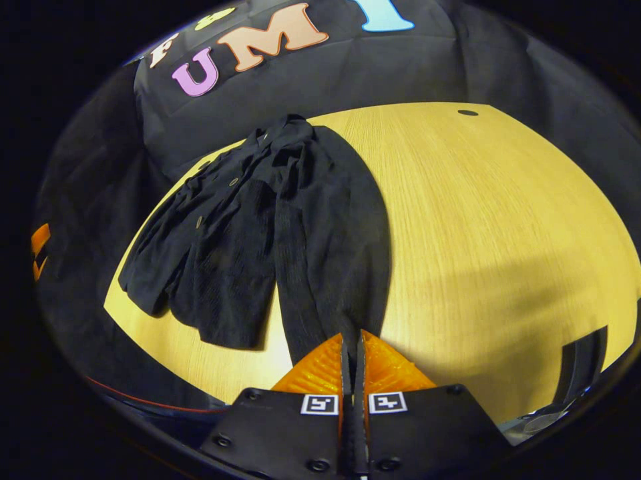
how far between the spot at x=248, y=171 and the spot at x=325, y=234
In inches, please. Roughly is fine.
approx 11 inches
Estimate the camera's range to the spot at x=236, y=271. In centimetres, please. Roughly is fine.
Around 22 centimetres.
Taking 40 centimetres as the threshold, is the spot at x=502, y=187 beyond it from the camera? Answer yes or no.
No.
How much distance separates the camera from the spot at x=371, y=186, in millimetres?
Approximately 244 millimetres.
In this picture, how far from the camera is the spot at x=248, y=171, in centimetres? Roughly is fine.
About 39 centimetres from the camera.
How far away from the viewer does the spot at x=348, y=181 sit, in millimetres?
I'd estimate 266 millimetres.
